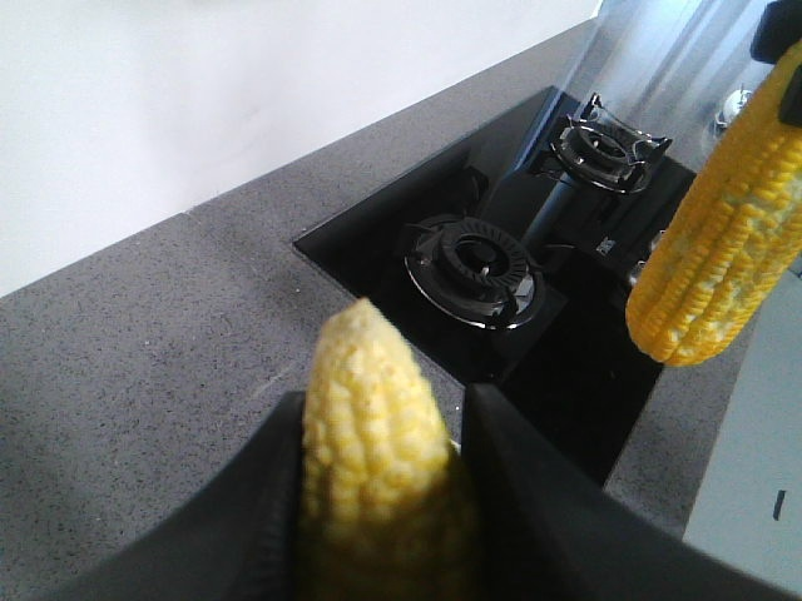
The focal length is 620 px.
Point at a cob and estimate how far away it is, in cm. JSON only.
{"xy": [389, 526], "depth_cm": 9.0}
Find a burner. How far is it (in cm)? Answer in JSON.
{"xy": [474, 272], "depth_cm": 70.1}
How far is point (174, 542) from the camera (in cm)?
7.2
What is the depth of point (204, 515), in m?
0.079
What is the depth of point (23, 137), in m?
0.460
